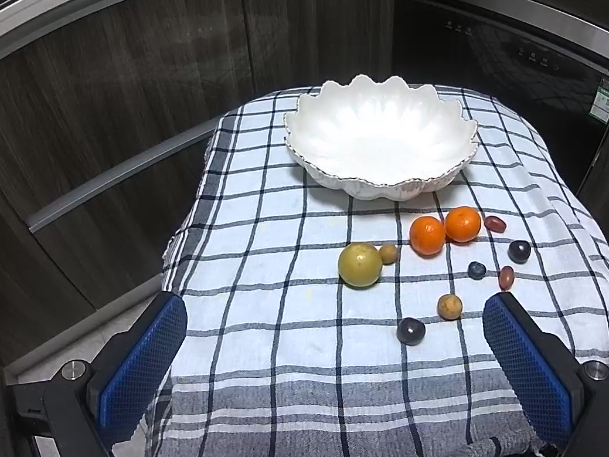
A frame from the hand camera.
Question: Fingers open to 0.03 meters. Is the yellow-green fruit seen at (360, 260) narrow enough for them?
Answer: No

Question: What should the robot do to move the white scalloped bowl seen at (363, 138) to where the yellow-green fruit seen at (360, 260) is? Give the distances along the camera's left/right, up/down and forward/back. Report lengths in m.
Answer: Left 0.020 meters / down 0.158 meters / back 0.220 meters

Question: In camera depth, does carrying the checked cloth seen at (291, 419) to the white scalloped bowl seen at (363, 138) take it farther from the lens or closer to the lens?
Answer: Farther

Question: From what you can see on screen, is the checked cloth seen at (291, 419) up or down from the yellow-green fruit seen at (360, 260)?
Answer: Down

